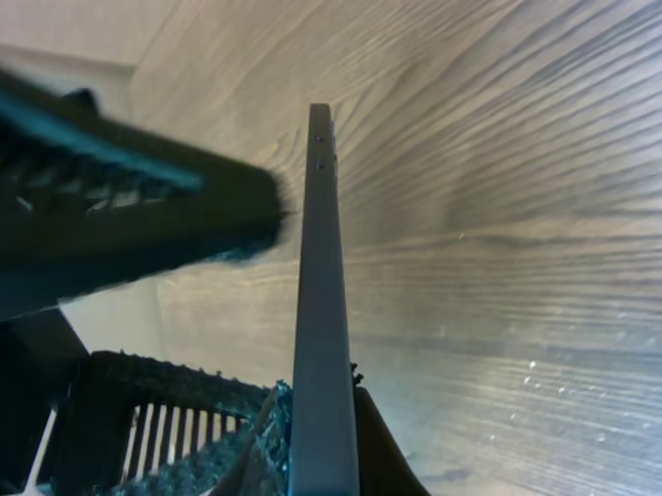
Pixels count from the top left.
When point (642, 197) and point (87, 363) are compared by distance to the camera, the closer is point (87, 363).
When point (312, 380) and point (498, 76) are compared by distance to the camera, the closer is point (312, 380).
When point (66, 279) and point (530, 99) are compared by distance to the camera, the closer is point (66, 279).
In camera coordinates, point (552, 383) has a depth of 25.4 centimetres.
